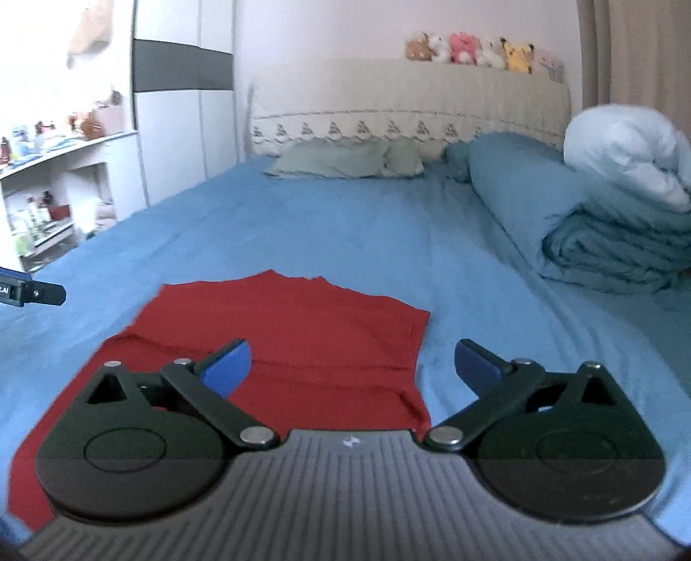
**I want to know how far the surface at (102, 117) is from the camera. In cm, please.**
86.6 centimeters.

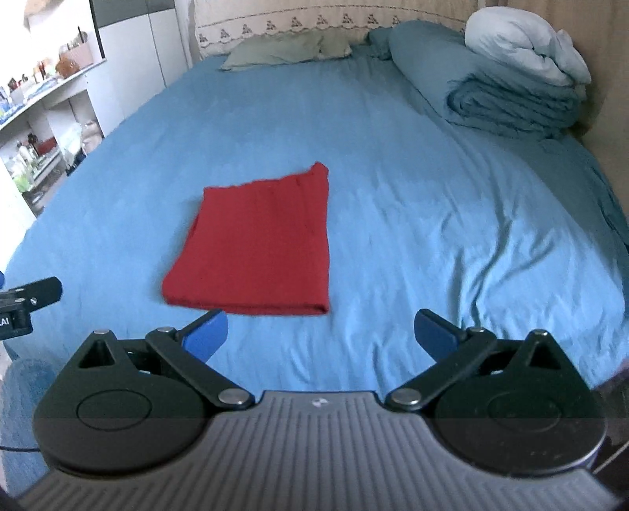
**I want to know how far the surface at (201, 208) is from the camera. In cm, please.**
51.6 centimeters.

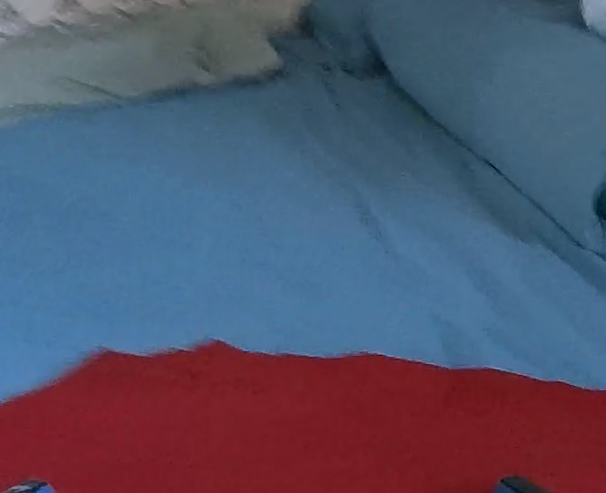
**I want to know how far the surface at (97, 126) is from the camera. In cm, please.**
112.4 centimeters.

